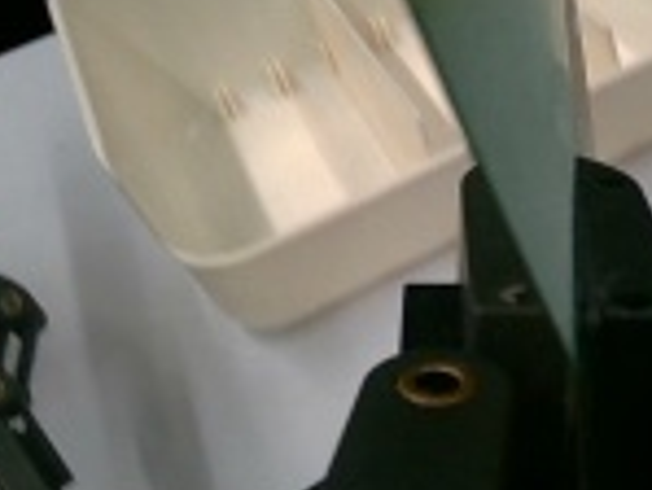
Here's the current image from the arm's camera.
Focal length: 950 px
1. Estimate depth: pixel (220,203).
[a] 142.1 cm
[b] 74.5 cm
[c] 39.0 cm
[c] 39.0 cm
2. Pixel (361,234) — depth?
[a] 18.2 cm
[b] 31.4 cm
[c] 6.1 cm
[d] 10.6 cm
[b] 31.4 cm
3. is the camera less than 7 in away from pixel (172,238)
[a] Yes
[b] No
[b] No
